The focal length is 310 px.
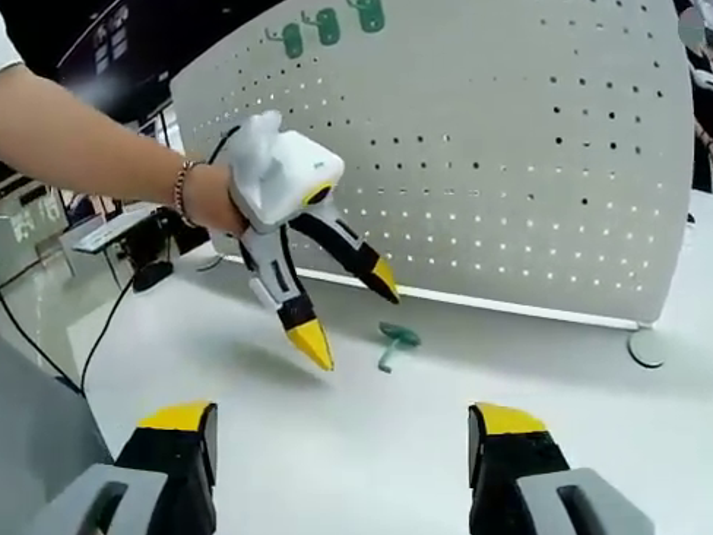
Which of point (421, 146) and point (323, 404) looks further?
point (421, 146)

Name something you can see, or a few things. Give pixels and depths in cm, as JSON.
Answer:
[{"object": "hook", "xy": [396, 339], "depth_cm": 29.5}, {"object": "pegboard", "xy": [510, 138], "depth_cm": 22.6}]

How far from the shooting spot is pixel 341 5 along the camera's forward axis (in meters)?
0.229

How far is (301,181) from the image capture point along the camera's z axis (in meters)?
0.203

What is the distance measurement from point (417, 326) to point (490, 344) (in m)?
0.080

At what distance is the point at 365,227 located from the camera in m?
0.357

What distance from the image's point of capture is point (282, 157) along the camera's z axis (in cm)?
19.8

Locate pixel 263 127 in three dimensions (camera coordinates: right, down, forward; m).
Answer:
(-0.062, -0.095, 0.188)

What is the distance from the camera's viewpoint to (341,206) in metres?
0.362

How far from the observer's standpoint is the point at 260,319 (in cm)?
37.2

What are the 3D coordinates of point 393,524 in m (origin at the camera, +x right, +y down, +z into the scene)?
(0.026, 0.158, 0.141)

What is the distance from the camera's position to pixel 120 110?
570mm

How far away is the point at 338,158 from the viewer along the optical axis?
219mm

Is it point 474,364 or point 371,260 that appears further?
point 371,260

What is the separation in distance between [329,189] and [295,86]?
17.8cm

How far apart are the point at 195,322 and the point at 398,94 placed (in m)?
0.379

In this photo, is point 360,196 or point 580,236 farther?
point 360,196

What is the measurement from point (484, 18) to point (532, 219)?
0.610 feet
